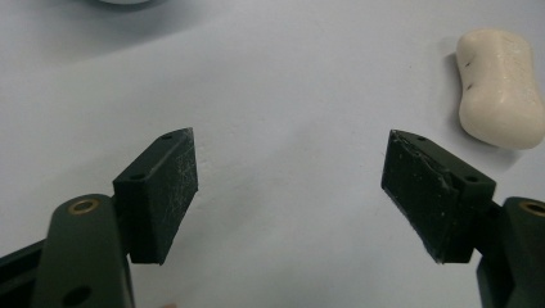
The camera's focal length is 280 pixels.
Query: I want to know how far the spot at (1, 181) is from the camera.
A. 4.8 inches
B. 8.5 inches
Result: A
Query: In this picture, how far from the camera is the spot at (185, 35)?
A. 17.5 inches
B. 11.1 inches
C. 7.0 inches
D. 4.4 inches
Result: C
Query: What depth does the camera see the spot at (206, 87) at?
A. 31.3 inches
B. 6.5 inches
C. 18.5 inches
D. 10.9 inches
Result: B
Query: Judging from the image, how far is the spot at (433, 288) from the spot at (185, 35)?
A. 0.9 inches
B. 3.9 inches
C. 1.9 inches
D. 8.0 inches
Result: D
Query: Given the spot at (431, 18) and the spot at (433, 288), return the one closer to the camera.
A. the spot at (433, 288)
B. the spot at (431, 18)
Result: A
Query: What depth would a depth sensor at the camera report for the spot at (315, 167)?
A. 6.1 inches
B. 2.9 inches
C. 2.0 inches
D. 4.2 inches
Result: A
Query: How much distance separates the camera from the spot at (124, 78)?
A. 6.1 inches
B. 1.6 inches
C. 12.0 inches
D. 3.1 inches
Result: A
